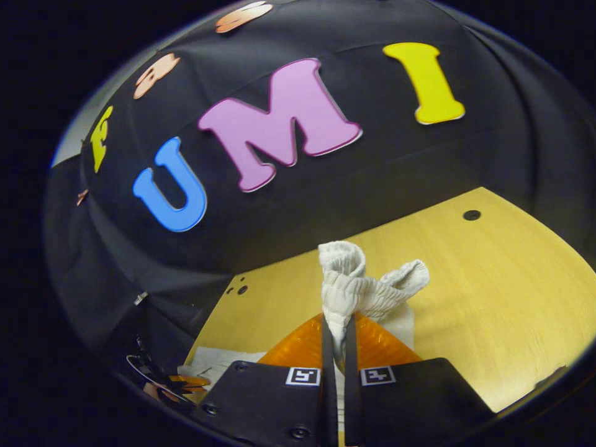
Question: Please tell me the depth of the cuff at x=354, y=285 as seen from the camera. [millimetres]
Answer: 117mm

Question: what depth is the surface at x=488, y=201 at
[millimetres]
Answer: 385mm

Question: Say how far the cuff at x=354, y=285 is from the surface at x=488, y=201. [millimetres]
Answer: 605mm

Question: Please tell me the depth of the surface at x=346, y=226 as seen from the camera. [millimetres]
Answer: 578mm

